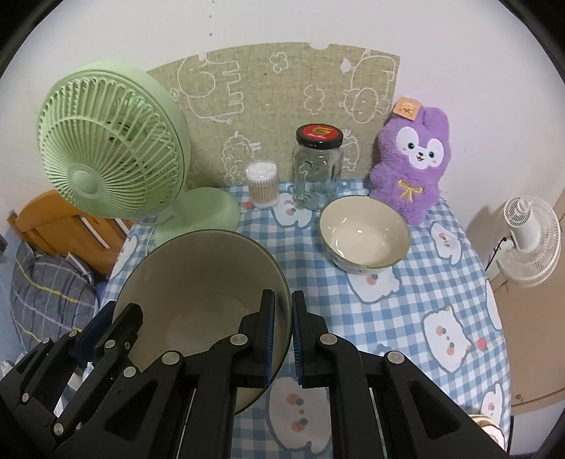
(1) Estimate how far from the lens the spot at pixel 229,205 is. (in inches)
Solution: The spot at pixel 229,205 appears at a camera distance of 15.0 inches.
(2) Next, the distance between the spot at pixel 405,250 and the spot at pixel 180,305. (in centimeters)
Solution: Going straight from the spot at pixel 405,250 to the spot at pixel 180,305 covers 25.6 centimeters.
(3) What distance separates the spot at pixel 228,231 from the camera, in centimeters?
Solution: From the viewpoint of this photo, the spot at pixel 228,231 is 14.3 centimeters away.
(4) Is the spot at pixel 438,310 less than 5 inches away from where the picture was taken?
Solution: No
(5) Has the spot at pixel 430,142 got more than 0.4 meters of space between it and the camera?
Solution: No
